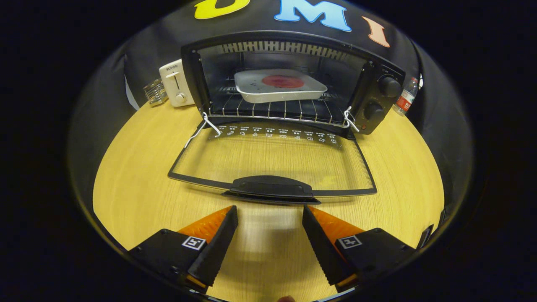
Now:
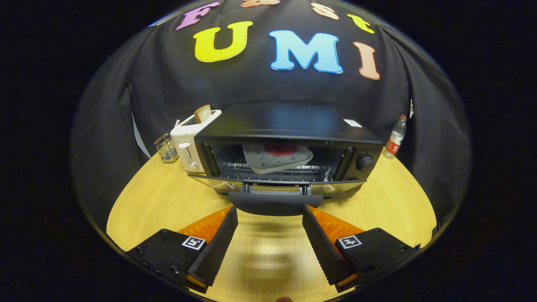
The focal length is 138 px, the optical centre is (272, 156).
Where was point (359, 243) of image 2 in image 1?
on the gripper
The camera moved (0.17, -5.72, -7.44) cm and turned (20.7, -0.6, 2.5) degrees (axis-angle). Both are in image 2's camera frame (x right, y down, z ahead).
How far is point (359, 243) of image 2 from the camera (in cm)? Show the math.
Same point in image 1: it moves with the camera, so can't triangulate
Depth by eye ≈ 5.7 cm
